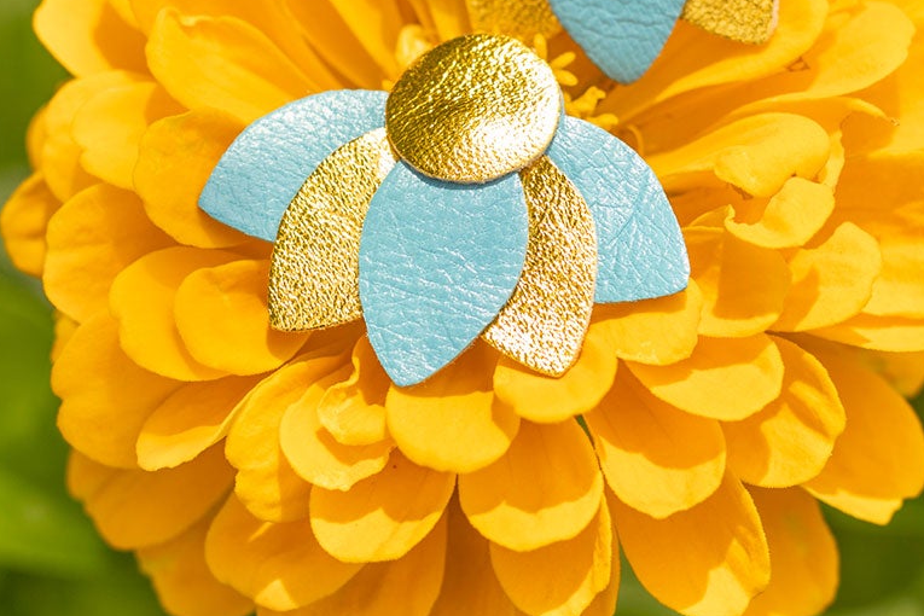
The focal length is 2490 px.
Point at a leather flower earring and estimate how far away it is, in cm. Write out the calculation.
Position in the image: (449, 213)
Opposite edges: (204, 190), (680, 236)
Apparent size = √((680 − 204)² + (236 − 190)²) = 478 px
Real size ≈ 4.2 cm
Depth = focal length × real size / apparent size = 2490 × 4.2 / 478 = 21.9 cm
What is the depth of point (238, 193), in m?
0.216
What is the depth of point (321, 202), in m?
0.217
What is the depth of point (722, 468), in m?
0.209
